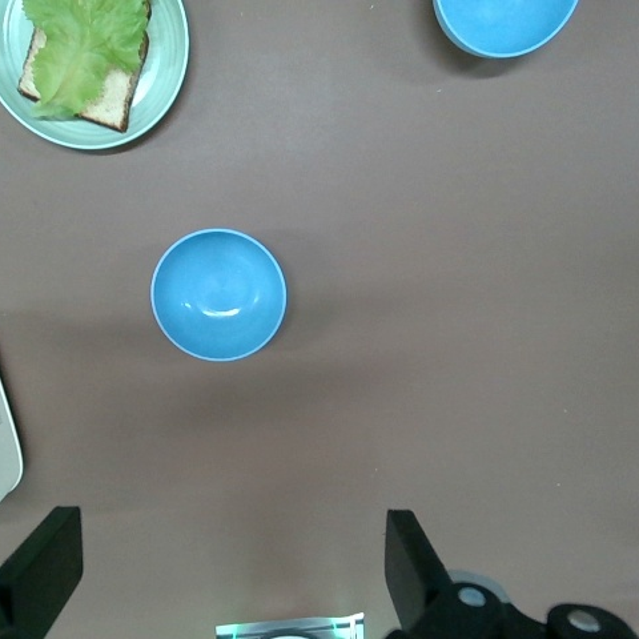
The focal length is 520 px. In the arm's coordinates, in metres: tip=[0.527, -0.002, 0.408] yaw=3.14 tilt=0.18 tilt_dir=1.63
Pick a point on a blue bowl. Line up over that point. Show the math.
Blue bowl: at (218, 285)
Spot straight below the gripper: (254, 284)
Error right in the picture ≈ -0.037 m
Error up in the picture ≈ -0.001 m
Picture right, in the arm's axes = (cos(yaw), sin(yaw)) = (cos(3.14), sin(3.14)) = (-1.000, 0.002)
Picture up, in the arm's axes = (-sin(yaw), cos(yaw)) = (-0.002, -1.000)
Move = error right × picture right + error up × picture up = -0.037 × (-1.000, 0.002) + (-0.001) × (-0.002, -1.000) = (0.037, 0.001) m
Target = tip + move = (0.527, -0.002) + (0.037, 0.001) = (0.564, -0.001) m
Length of the move = √(0.037² + 0.001²) = 0.037 m
Lined up already (within 0.02 m)? 0.037 ≥ 0.02, so no
